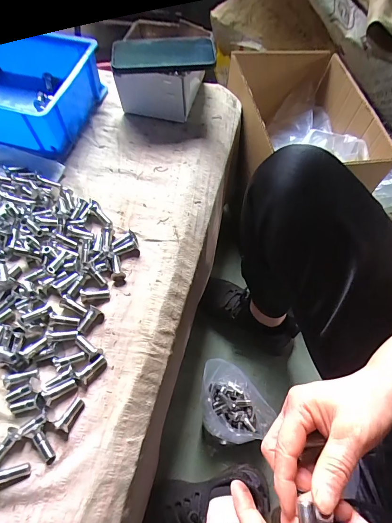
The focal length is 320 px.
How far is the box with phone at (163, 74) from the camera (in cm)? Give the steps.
Edges: (110, 65), (215, 65)
True size parallel to the image plane ≈ 17.8 cm
Apparent size = 215 − 110 = 105 px
Depth = focal length × true size / apparent size = 320 × 17.8 / 105 = 54.2 cm
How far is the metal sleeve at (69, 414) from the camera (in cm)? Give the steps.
Edges: (78, 397), (58, 431)
True size parallel to the image plane ≈ 4.3 cm
Apparent size = √((78 − 58)² + (431 − 397)²) = 39 px
Depth = focal length × true size / apparent size = 320 × 4.3 / 39 = 35.3 cm
